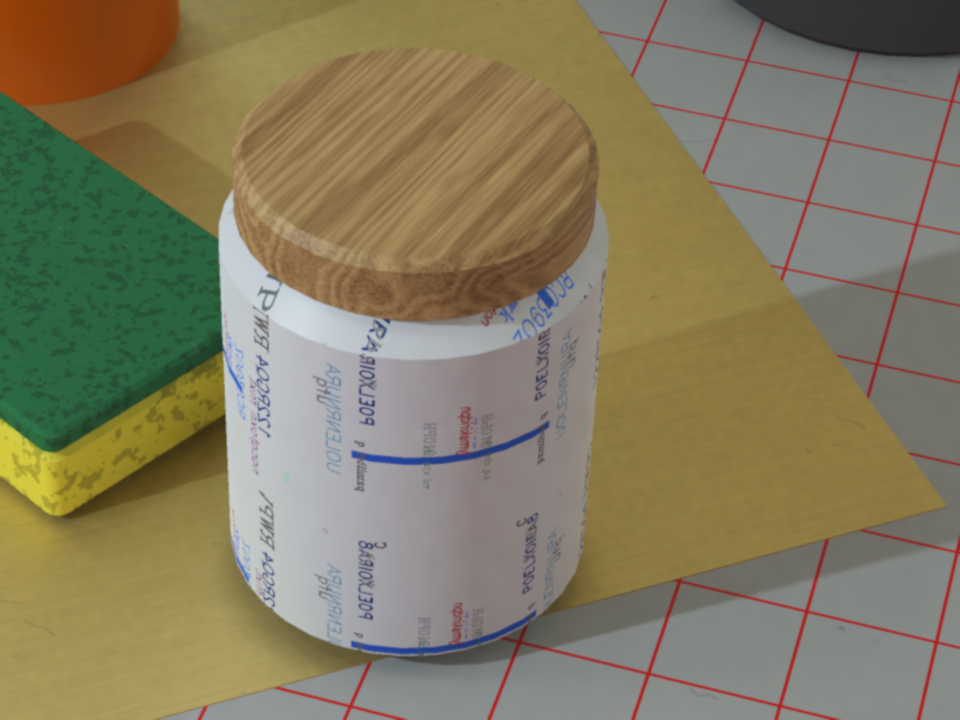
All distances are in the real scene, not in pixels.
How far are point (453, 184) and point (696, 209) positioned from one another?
17.9 cm

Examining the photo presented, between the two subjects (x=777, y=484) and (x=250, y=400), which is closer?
(x=250, y=400)

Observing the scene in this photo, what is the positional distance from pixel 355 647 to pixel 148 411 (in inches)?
2.96

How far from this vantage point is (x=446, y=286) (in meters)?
0.476

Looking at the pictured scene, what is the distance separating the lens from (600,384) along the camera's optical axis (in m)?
0.608

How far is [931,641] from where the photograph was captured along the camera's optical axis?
1.812 ft

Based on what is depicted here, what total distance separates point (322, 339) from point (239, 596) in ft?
0.296

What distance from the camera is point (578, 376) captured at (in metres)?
0.510

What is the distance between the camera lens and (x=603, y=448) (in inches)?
23.32

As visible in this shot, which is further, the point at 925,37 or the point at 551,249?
the point at 925,37

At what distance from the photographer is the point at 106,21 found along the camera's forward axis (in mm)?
673

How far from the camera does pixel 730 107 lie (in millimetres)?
692

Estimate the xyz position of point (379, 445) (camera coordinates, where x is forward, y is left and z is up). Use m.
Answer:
(0.498, 0.019, -0.016)

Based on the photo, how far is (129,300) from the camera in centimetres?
58.5

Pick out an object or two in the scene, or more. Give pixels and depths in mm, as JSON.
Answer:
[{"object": "jar", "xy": [411, 348], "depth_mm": 483}]

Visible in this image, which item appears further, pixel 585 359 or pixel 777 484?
pixel 777 484

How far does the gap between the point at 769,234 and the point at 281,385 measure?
0.629 feet

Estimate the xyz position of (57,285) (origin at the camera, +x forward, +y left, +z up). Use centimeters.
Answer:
(58.8, 9.4, 1.7)
